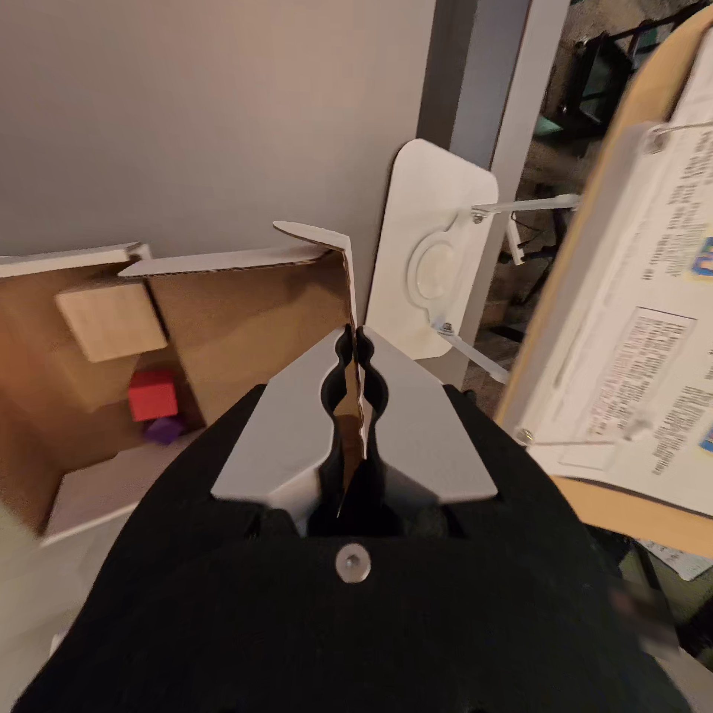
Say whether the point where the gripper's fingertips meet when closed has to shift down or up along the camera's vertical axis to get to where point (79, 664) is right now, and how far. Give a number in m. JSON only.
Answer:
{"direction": "down", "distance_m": 0.058}

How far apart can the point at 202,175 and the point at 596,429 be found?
0.337m

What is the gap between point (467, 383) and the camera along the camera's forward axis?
1.999m

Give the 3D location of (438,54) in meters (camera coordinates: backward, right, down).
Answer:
(-0.258, 0.070, -0.261)

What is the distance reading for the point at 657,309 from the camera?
196 mm

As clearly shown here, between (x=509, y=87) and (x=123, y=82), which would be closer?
(x=123, y=82)

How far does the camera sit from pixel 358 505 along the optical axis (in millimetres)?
160

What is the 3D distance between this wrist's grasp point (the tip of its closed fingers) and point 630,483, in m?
0.261

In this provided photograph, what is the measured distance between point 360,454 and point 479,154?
34.1 centimetres

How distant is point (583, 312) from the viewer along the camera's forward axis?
19.2 cm

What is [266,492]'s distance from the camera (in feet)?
0.209

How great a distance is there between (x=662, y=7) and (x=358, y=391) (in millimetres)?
2856

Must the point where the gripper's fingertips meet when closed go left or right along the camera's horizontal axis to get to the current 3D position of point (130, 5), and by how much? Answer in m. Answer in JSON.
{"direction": "left", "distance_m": 0.119}

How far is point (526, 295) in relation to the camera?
195.2 centimetres

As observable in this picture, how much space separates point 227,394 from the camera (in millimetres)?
192

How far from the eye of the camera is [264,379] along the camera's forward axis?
0.631 ft

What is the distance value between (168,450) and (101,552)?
13.0 cm

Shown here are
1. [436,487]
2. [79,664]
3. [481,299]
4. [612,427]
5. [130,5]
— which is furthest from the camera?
[481,299]

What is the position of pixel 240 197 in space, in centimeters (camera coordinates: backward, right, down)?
(-21.8, -8.4, -11.6)

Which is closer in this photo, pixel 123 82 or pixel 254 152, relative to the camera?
pixel 123 82

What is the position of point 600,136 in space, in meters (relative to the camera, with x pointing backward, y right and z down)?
(-1.383, 1.129, -1.019)

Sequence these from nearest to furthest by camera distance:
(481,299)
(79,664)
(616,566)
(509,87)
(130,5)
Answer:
(79,664), (130,5), (509,87), (481,299), (616,566)

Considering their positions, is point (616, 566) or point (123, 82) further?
point (616, 566)

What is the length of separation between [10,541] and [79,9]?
33.8cm

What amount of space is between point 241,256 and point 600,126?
6.418 ft

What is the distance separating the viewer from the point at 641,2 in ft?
4.872

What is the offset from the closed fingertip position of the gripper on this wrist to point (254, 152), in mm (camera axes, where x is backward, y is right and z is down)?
(-60, -73, -130)
